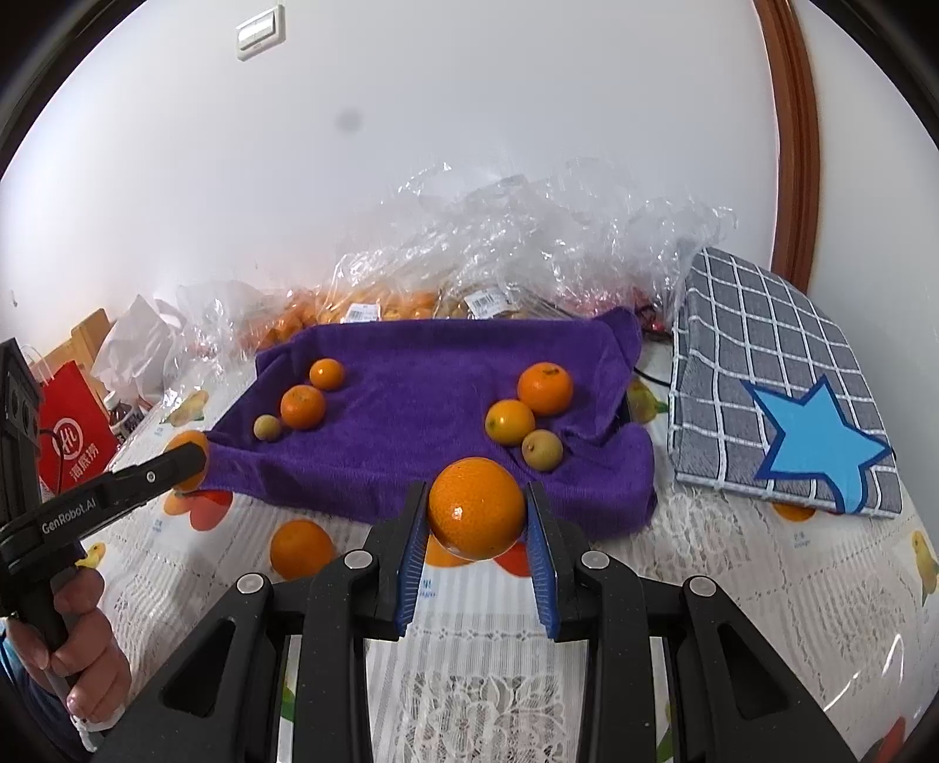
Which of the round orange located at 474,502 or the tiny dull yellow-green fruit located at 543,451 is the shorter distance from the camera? The round orange
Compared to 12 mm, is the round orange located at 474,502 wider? Yes
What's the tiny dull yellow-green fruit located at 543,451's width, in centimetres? About 2.7 cm
